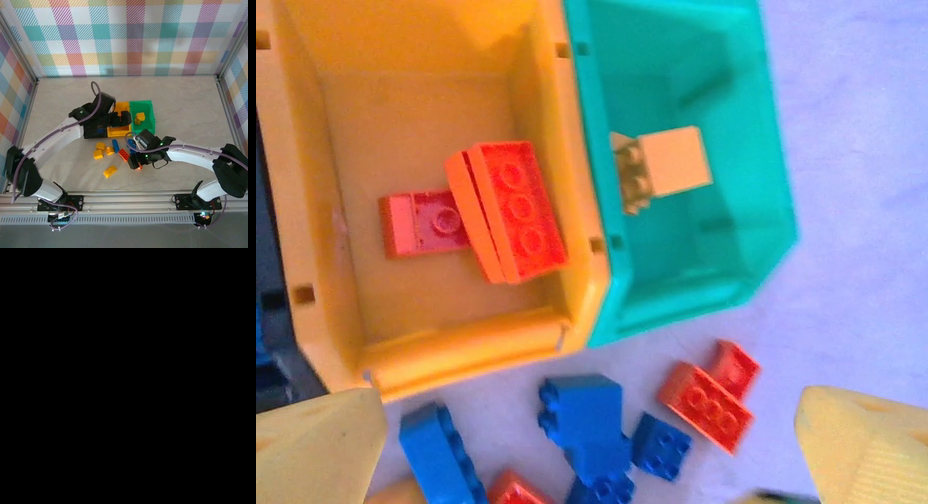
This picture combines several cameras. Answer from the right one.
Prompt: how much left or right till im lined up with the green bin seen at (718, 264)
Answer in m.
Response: Right 0.09 m

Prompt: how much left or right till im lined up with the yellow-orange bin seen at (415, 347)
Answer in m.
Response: Left 0.08 m

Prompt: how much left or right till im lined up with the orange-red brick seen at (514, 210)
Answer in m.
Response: Left 0.03 m

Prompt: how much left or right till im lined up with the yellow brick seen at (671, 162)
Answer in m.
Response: Right 0.04 m

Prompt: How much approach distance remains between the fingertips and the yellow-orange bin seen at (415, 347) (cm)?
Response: 9 cm

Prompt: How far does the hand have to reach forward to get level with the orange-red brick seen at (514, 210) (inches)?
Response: 4 in

